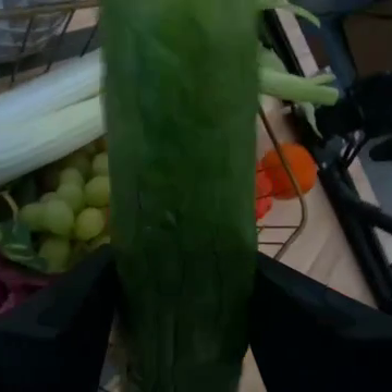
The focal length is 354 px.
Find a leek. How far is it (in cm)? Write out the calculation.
Pixel: (18, 132)
Opposite edges: (9, 90), (44, 164)
Apparent size = √((44 − 9)² + (164 − 90)²) = 82 px
True size ≈ 5.0 cm
Depth = focal length × true size / apparent size = 354 × 5.0 / 82 = 21.6 cm
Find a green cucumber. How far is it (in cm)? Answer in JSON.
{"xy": [175, 164], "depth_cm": 7.4}
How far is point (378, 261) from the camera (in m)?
0.65
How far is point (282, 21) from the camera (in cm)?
63.0
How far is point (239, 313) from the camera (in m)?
0.09
